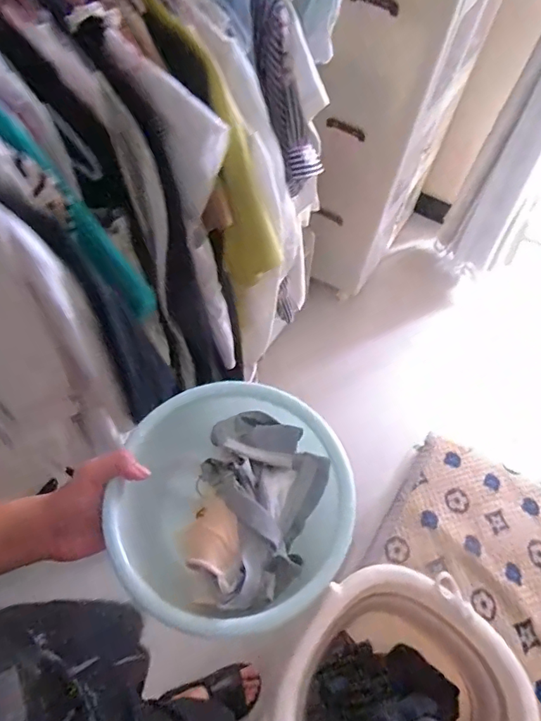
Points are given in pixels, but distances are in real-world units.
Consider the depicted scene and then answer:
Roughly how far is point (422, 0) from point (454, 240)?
98.1 cm

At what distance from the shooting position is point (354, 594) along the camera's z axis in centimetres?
56.9

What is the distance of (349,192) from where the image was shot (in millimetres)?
1577

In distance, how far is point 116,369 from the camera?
67.1 centimetres

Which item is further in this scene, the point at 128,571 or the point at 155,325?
the point at 155,325

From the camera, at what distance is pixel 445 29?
3.624ft

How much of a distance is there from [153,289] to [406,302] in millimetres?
1533

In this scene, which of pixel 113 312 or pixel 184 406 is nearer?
pixel 184 406

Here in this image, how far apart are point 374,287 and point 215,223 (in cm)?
153.4

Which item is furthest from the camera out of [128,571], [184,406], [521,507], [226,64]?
[521,507]

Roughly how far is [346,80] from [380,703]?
1328 mm

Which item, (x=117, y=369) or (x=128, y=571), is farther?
(x=117, y=369)

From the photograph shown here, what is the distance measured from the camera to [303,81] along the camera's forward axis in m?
0.641

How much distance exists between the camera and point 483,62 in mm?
1838

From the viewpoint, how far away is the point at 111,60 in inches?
20.18

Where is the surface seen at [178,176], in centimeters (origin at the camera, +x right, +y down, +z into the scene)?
(-11.2, -22.4, 58.9)

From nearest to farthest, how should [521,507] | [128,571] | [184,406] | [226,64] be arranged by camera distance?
[128,571], [184,406], [226,64], [521,507]

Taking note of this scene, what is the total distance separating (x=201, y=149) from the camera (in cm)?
54.7

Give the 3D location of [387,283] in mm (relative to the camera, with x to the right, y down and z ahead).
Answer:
(501, -329, 2065)

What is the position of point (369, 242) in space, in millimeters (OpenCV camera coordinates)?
(355, -426, 1735)

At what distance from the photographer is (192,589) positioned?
445 mm

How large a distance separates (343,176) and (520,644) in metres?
1.307

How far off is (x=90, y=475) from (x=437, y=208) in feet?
7.611
